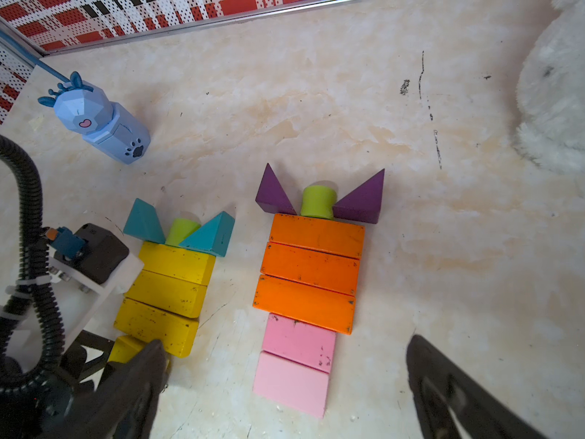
Q1. The lime stub seen at (180, 231) is less than 0.2 metres from camera, true? Return a boolean.
A1. False

Q2. Of the point at (14, 84) and the point at (153, 236), which is a longer way from the camera?
A2. The point at (14, 84)

Q3. Quick sanity check: the point at (181, 210) more than 0.2 metres out from the camera? Return a boolean.
A3. True

Q4. Find the depth of the point at (117, 76). Round it.
A4. 0.42 metres

Q5. From where the camera stands, is the point at (304, 375) or the point at (440, 108) closer?
A5. The point at (304, 375)

Q6. Tell me the distance between the point at (304, 375) and the lime stub seen at (180, 231). Round it.
A6. 0.18 metres

Q7. Say whether the point at (285, 199) is located less than 0.5 metres from the camera that shot this. Return a boolean.
A7. True

Q8. Next, the distance between the point at (181, 210) and the point at (153, 236). Round it.
A8. 0.04 metres

